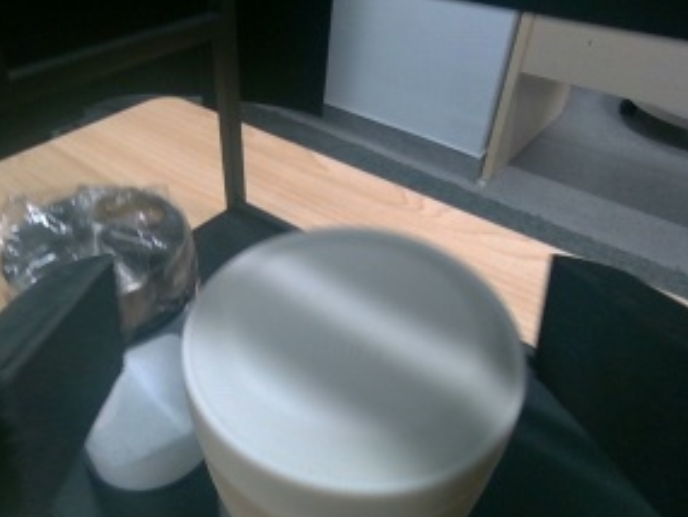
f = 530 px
Between point <677, 83> and point <539, 179>, the lens is nearest to point <677, 83>.
Measured from the camera, the farther of point <657, 211> and point <440, 216> is point <657, 211>.
Point <677, 83> and point <539, 179> sit about 49 cm from each other.
